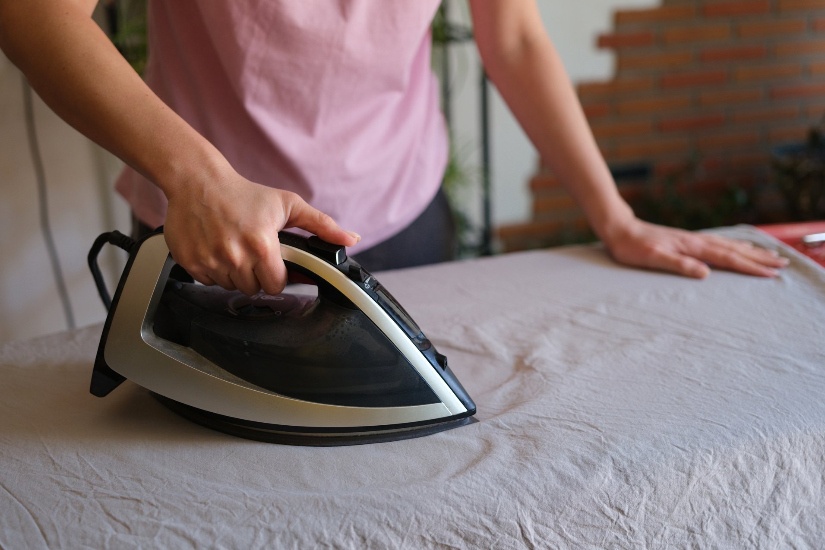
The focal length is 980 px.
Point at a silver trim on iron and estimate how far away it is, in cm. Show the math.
Position in the image: (229, 387)
Edge pixels: (111, 326), (464, 407)
Apparent size = √((464 − 111)² + (407 − 326)²) = 362 px
Physical size ≈ 24.8 cm
Distance from the camera = focal length × physical size ÷ apparent size = 980 × 24.8 ÷ 362 = 67.1 cm
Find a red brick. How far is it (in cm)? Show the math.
Position in the image: (653, 105)
Edge pixels: (616, 108), (690, 101)
Apparent size = √((690 − 616)² + (108 − 101)²) = 74 px
Physical size ≈ 16.8 cm
Distance from the camera = focal length × physical size ÷ apparent size = 980 × 16.8 ÷ 74 = 222.5 cm
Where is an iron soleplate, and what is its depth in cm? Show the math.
Position in the image: (307, 434)
Edge pixels: (153, 396), (475, 421)
Apparent size = √((475 − 153)² + (421 − 396)²) = 323 px
Physical size ≈ 21.7 cm
Distance from the camera = focal length × physical size ÷ apparent size = 980 × 21.7 ÷ 323 = 65.8 cm
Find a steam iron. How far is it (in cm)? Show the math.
Position in the image: (274, 350)
Edge pixels: (109, 314), (472, 400)
Apparent size = √((472 − 109)² + (400 − 314)²) = 373 px
Physical size ≈ 25.3 cm
Distance from the camera = focal length × physical size ÷ apparent size = 980 × 25.3 ÷ 373 = 66.5 cm
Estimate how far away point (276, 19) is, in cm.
82.1
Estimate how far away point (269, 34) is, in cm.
82.8
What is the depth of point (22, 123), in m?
1.41
